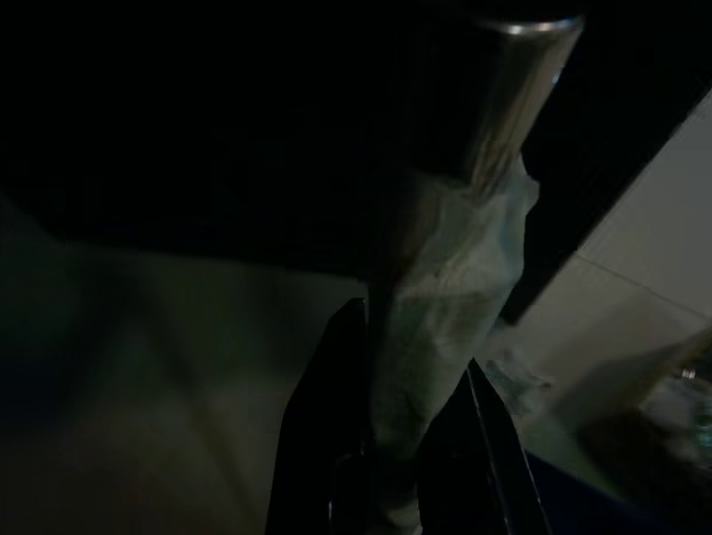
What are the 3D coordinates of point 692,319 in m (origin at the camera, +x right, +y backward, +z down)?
(0.596, -0.797, 0.092)

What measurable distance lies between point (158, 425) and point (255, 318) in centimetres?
24.5

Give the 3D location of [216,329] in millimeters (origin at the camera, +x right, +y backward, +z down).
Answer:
(-252, -815, 113)

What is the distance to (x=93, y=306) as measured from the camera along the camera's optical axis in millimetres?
837

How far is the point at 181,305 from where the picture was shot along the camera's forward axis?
833 millimetres

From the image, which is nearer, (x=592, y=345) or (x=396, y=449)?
(x=396, y=449)

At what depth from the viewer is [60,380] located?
80.1 cm

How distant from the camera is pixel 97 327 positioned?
2.706 feet

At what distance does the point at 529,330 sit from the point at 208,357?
57.0 cm

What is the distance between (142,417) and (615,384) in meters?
0.810

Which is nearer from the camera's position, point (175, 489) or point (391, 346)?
point (391, 346)

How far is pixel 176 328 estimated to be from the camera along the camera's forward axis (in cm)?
81.9

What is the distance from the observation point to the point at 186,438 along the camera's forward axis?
0.769 meters

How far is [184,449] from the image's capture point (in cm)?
76.4

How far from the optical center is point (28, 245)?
889 millimetres

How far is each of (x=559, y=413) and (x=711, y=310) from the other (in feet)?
1.144
